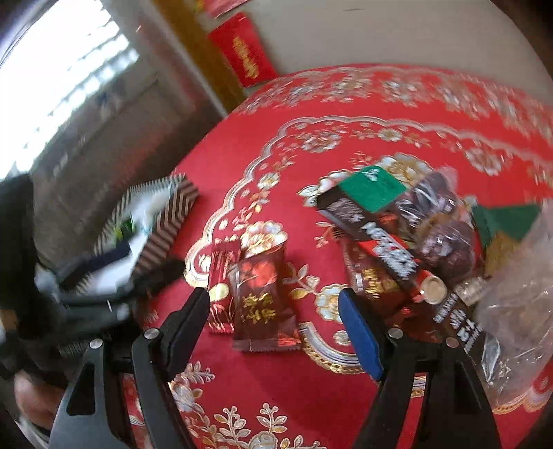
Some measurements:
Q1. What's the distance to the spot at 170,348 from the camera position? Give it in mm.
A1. Roughly 65 mm.

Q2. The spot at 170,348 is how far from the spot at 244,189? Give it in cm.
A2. It comes to 20.7 cm.

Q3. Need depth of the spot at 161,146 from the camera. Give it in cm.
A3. 53.6 cm, roughly.

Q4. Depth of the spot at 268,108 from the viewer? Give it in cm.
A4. Looks like 37.1 cm.

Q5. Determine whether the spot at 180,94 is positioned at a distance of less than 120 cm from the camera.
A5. Yes

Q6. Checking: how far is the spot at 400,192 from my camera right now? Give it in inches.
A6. 5.6 in from the camera.

